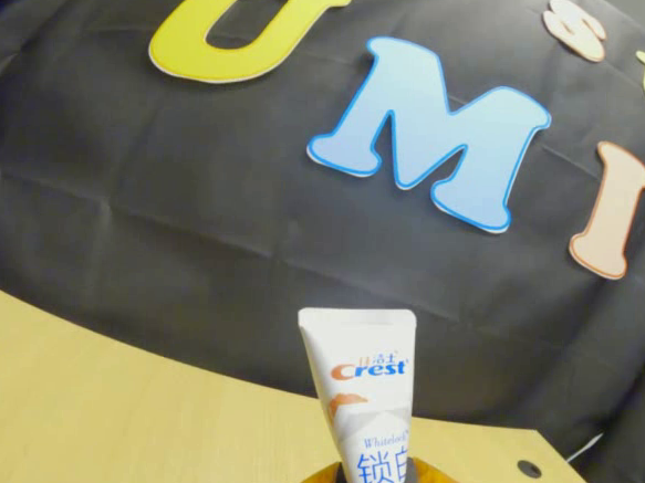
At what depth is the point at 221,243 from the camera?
62.8 centimetres

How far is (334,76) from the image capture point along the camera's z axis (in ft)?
1.998

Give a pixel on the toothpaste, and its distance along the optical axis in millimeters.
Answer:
[365,417], 88 millimeters

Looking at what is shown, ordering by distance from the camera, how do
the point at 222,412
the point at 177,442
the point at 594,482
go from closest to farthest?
the point at 177,442, the point at 222,412, the point at 594,482

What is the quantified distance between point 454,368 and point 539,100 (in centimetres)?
70.5

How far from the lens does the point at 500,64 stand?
1.996ft

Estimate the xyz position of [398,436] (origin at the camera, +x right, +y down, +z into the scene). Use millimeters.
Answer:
(22, 66, 89)

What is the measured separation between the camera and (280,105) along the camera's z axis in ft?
2.014

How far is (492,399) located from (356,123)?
75.0 centimetres

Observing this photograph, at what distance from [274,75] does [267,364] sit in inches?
24.84

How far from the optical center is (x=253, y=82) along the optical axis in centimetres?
60.9

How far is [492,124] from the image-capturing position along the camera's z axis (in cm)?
61.6

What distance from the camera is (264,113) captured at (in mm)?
615

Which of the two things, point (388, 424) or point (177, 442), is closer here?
point (388, 424)

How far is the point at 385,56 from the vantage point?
0.604 metres

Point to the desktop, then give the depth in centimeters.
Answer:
[111,439], 30.2 centimeters

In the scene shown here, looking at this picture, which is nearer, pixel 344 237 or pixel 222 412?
pixel 222 412

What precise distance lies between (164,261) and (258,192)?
0.743ft

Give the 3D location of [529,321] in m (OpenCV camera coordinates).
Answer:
(0.450, 0.184, 0.659)
